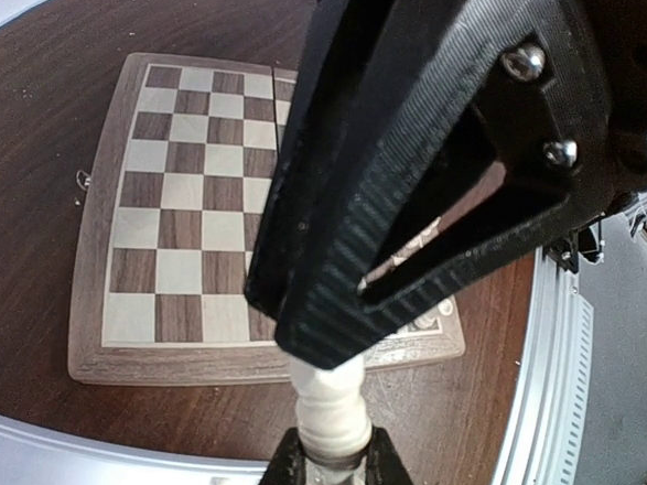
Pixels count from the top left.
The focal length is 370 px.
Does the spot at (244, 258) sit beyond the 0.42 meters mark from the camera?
No.
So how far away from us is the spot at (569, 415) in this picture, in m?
0.317 meters.
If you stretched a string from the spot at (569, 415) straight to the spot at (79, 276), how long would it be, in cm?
47.1 centimeters.
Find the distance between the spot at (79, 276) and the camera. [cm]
19.9 centimeters.
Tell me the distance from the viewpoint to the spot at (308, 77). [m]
0.075 meters.
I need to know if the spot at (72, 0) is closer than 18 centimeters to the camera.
No.
